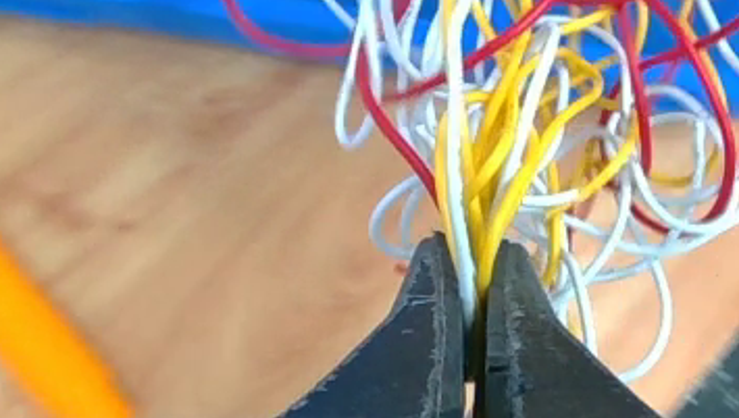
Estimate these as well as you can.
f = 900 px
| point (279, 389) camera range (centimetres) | 44 |
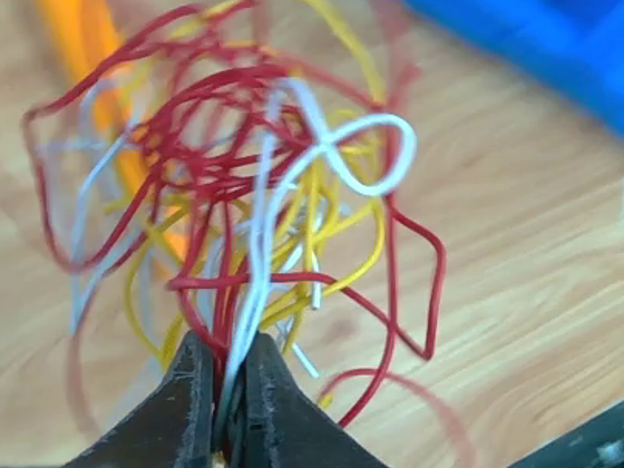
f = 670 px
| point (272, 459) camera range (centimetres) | 8 |
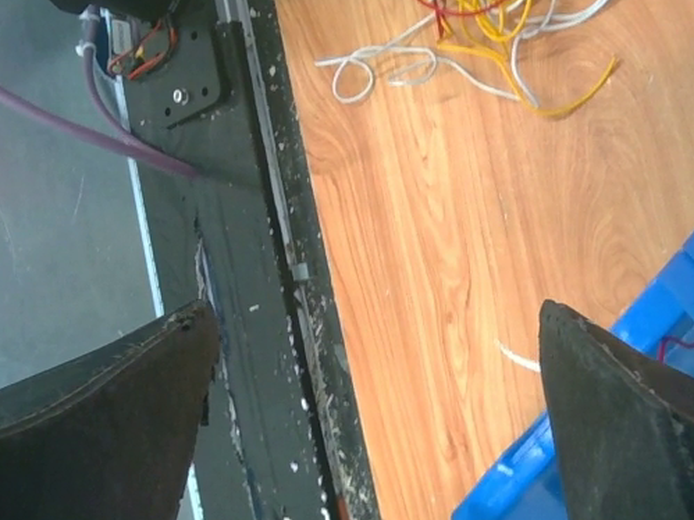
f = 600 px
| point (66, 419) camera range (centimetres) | 9 |
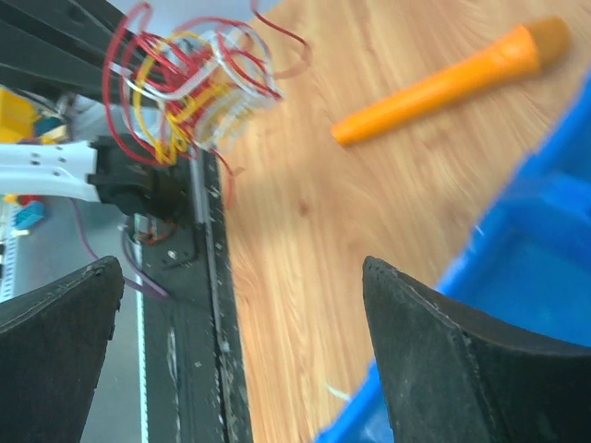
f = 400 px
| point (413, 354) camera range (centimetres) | 10 |
